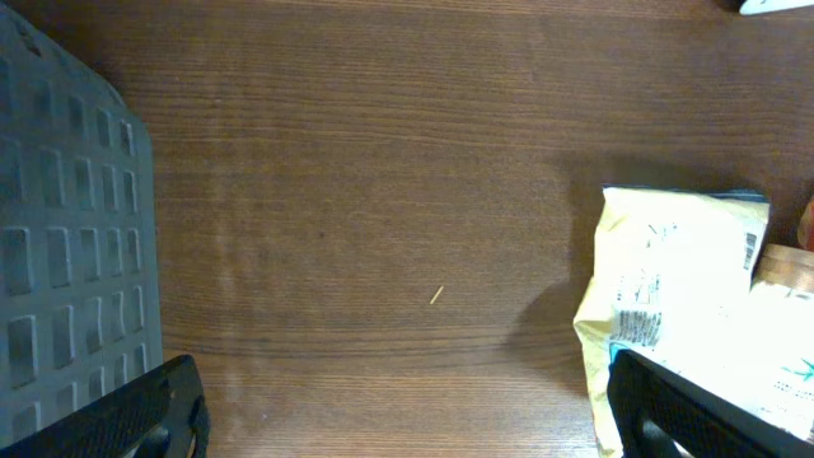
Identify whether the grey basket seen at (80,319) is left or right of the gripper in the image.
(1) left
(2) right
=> (1)
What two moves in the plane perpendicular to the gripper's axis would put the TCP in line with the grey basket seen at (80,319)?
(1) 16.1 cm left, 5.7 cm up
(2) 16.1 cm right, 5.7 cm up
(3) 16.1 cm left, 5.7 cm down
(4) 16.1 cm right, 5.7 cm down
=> (3)
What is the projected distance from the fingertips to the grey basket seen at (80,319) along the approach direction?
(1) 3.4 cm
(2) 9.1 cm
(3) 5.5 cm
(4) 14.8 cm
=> (2)
